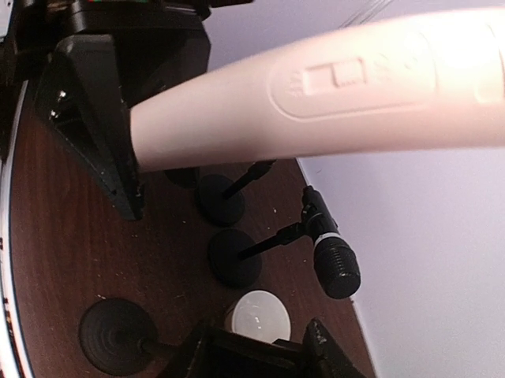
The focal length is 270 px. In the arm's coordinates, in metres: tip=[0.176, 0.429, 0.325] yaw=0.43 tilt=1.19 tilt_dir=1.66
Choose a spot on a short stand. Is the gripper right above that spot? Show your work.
Short stand: pixel (219, 198)
Spot straight below the gripper: (112, 337)
Offset right in the picture: about 0.141 m
Offset up in the picture: about 0.277 m
Picture right, in the arm's axes = (cos(yaw), sin(yaw)) = (cos(0.43), sin(0.43)) = (0.909, 0.417)
Picture up, in the arm's axes = (-sin(yaw), cos(yaw)) = (-0.417, 0.909)
Move = offset right * picture right + offset up * picture up = 0.141 * (0.909, 0.417) + 0.277 * (-0.417, 0.909) = (0.013, 0.311) m
Target = tip + move = (0.176, 0.429) + (0.013, 0.311) = (0.189, 0.740) m
Length of the move = sqrt(0.013^2 + 0.311^2) = 0.311 m
Lined up (within 0.02 m)? 0.311 >= 0.02, so no
